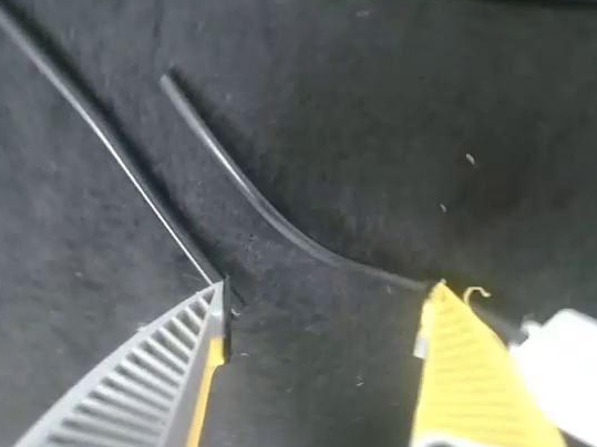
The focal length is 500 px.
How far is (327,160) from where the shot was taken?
0.14m

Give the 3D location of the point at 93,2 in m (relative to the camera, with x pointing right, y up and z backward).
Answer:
(-0.049, 0.053, -0.119)

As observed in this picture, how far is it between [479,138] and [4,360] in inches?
6.31

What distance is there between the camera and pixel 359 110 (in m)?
0.13

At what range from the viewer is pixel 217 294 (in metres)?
0.12

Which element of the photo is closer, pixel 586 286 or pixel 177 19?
pixel 177 19

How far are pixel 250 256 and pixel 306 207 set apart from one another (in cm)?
2.3

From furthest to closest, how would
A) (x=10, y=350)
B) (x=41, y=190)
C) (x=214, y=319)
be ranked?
(x=10, y=350) > (x=41, y=190) > (x=214, y=319)

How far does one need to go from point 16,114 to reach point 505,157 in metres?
0.13

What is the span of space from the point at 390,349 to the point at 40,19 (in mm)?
138

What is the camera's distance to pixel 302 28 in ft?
0.41

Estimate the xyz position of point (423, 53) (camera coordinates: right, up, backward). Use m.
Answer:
(0.031, 0.043, -0.128)

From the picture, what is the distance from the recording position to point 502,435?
0.08 metres

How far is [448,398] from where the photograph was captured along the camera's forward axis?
0.09m

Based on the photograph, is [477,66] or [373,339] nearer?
[477,66]

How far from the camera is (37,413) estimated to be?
171 millimetres

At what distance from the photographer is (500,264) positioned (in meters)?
0.15

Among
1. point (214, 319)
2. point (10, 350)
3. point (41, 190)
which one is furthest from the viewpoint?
point (10, 350)

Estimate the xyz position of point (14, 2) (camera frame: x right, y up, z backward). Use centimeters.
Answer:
(-6.8, 5.3, -11.8)

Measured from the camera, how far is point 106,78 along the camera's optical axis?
0.415 feet

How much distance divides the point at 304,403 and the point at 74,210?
9.9cm

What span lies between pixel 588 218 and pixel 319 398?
0.10 metres

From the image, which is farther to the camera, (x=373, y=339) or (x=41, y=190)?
(x=373, y=339)
